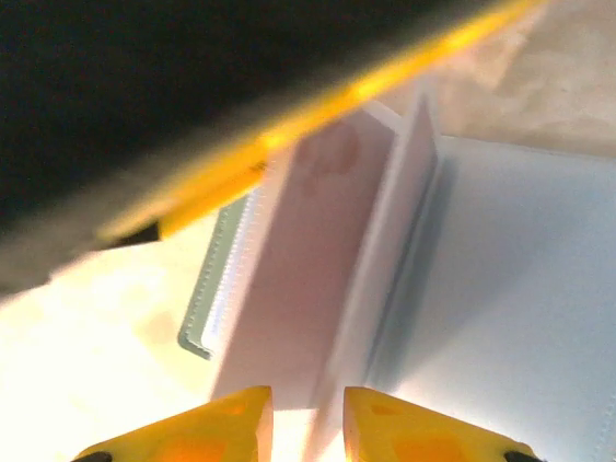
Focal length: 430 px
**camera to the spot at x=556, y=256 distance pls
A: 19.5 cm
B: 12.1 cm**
B

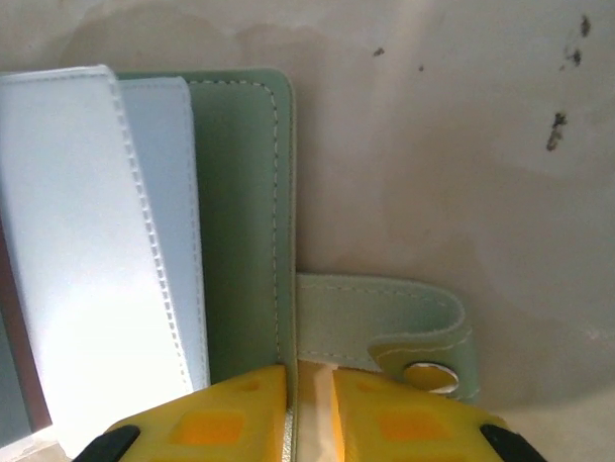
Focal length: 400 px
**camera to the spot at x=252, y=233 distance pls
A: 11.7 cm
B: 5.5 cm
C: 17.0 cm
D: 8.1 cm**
D

